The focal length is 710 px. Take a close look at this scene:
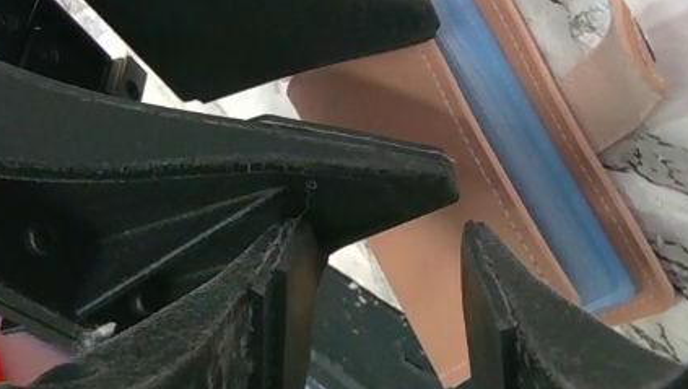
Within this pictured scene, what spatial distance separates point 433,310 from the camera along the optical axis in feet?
0.66

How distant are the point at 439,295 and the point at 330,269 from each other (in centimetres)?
8.8

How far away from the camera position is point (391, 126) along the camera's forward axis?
7.56 inches

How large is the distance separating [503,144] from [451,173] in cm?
4.2

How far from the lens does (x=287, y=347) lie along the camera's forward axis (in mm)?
116

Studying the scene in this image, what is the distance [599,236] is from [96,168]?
11.8cm

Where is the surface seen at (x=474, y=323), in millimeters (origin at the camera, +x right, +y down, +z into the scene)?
(22, 22, 120)

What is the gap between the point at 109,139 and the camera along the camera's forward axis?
12.1 cm

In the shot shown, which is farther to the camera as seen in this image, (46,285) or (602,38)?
(602,38)

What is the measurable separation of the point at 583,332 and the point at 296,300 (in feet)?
0.18

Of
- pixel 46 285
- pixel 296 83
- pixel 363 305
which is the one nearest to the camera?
pixel 46 285

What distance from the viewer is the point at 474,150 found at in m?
0.18

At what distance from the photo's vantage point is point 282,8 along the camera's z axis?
0.560ft

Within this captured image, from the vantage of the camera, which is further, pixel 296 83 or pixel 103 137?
pixel 296 83

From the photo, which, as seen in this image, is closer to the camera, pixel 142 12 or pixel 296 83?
pixel 142 12

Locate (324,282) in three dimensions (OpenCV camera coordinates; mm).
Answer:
(-7, 34, 285)

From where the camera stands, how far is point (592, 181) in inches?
6.82

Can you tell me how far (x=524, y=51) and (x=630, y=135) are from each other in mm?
35

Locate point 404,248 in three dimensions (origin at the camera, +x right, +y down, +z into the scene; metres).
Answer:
(0.018, 0.015, 0.202)

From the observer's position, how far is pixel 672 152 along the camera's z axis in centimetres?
15.9

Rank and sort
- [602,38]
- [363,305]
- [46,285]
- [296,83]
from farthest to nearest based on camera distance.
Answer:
[363,305], [296,83], [602,38], [46,285]

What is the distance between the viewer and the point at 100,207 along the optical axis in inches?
5.55

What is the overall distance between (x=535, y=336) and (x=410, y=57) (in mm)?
115
